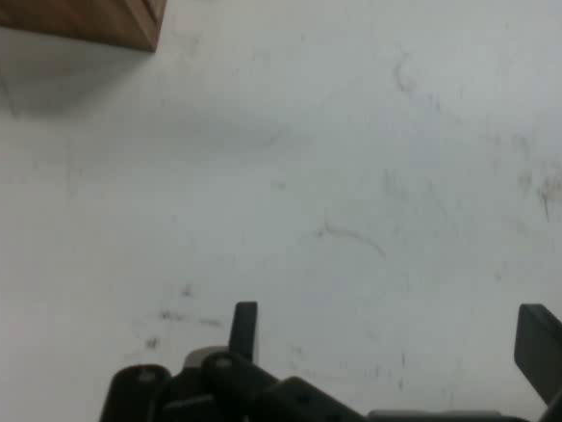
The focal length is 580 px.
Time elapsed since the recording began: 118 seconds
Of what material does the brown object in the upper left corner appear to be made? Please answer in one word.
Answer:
Wood
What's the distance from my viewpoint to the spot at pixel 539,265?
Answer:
38.5 cm.
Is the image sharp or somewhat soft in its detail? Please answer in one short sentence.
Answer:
The image is somewhat soft, with limited fine detail.
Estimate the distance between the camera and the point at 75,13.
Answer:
37.3 cm.
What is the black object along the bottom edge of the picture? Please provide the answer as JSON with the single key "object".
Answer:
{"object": "gripper"}
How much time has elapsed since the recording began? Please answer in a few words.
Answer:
118 seconds
